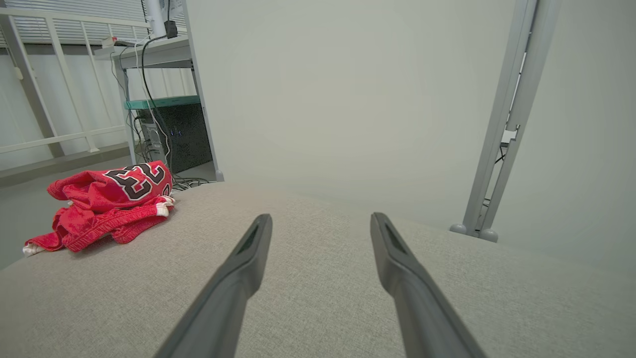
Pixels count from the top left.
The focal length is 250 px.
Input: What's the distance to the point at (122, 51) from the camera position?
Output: 1.243 metres
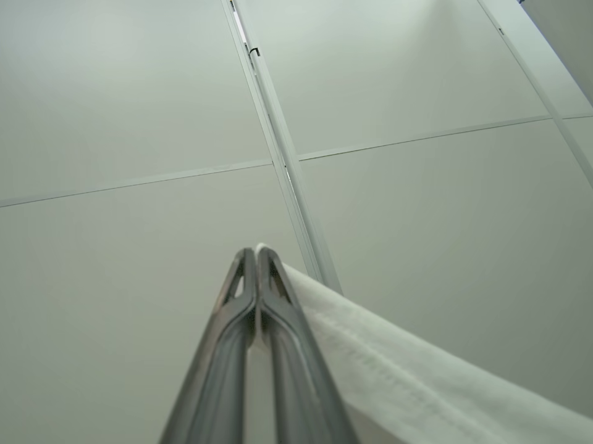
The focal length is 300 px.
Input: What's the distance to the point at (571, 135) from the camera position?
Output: 1.208 metres
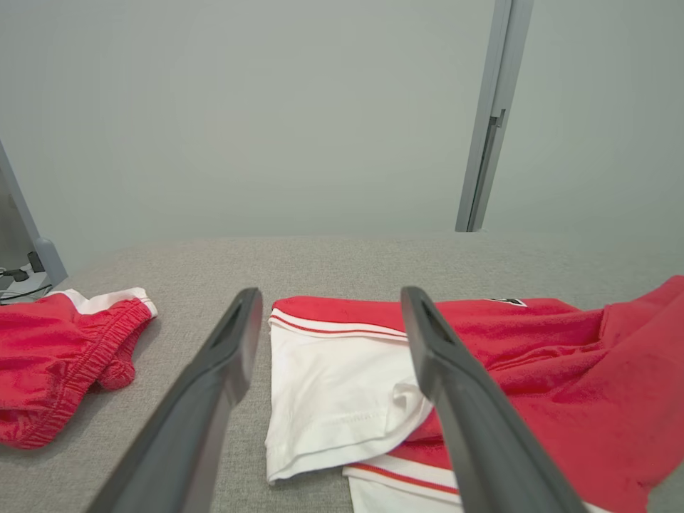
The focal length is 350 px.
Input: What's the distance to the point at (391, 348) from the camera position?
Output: 0.251 metres
